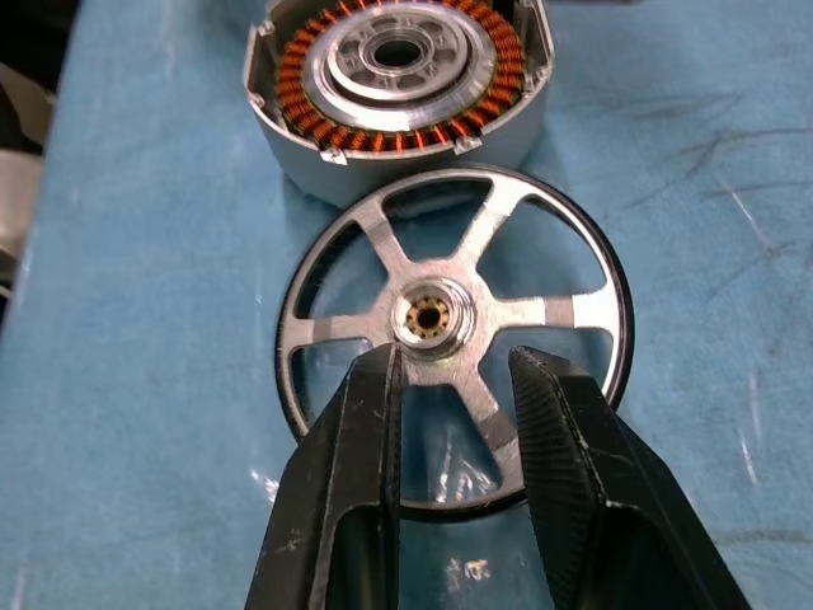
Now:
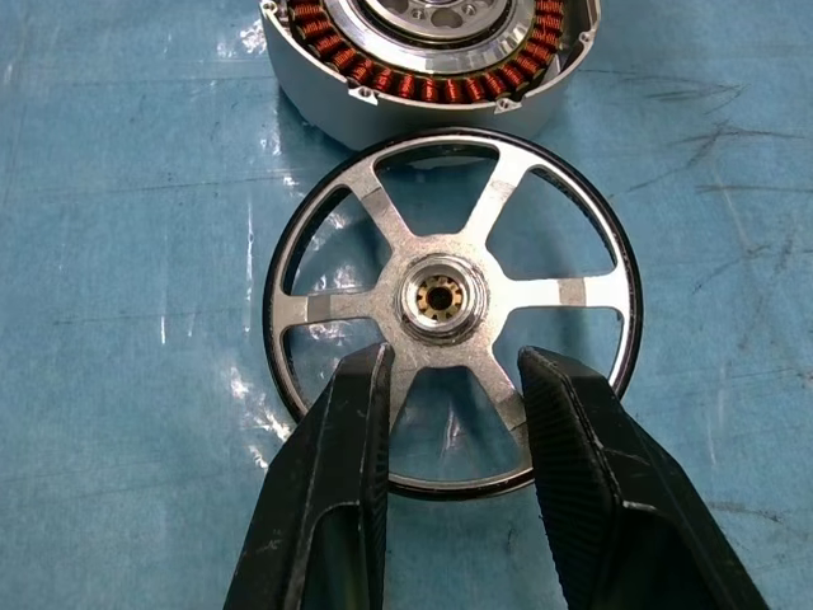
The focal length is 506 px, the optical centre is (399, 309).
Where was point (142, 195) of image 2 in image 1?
[170, 273]
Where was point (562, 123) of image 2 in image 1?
[549, 156]
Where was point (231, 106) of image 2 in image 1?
[244, 190]
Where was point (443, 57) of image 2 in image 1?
[411, 115]
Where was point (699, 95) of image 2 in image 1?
[693, 108]
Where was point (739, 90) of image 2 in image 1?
[738, 96]
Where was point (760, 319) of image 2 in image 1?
[793, 321]
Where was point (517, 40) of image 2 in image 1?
[481, 88]
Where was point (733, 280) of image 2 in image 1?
[754, 283]
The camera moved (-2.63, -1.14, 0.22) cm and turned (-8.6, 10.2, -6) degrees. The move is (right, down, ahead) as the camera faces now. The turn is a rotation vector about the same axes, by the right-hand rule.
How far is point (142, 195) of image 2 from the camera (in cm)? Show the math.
Match in image 1: (170, 273)
Lens distortion: small
Corrected for the turn = (170, 273) rotated by (8.6, -10.2, 6) degrees = (52, 155)
Disparity in x = 52 - 142 = -90 px
Pixels from centre = 52 - 399 = -347 px
Depth = (focal length · move right - pixels from centre · move ahead) / disparity = (506 · (-2.63) - (-347) · 0.22) / (-90) = (-1330.78 - (-76.34)) / (-90) = -1254.44 / (-90) = 13.9 cm
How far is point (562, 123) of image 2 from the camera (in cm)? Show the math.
Match in image 1: (549, 156)
Lens distortion: small
Corrected for the turn = (549, 156) rotated by (8.6, -10.2, 6) degrees = (480, 89)
Disparity in x = 480 - 562 = -82 px
Pixels from centre = 480 - 399 = 81 px
Depth = (focal length · move right - pixels from centre · move ahead) / disparity = (506 · (-2.63) - 81 · 0.22) / (-82) = (-1330.78 - 17.82) / (-82) = -1348.6 / (-82) = 16.4 cm
